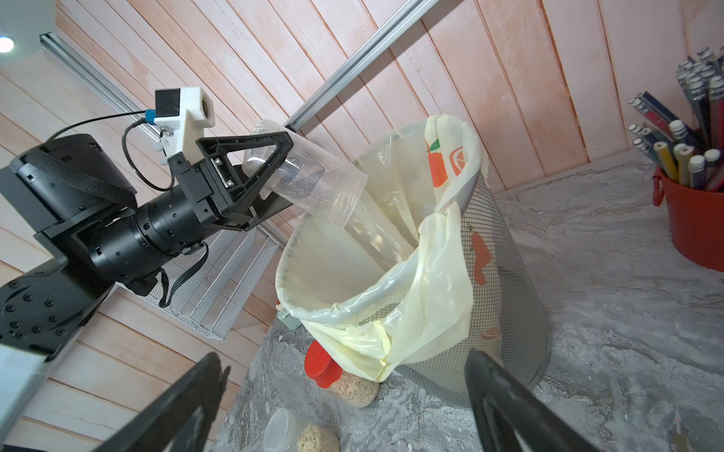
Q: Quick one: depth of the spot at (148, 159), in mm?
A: 772 millimetres.
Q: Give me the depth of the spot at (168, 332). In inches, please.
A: 28.5 inches.
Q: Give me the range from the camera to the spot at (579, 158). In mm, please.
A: 478 millimetres.
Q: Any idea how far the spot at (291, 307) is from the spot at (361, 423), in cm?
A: 31.7 centimetres.
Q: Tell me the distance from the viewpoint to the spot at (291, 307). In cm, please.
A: 24.4 centimetres.
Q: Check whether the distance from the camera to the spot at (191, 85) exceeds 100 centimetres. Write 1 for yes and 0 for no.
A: 0
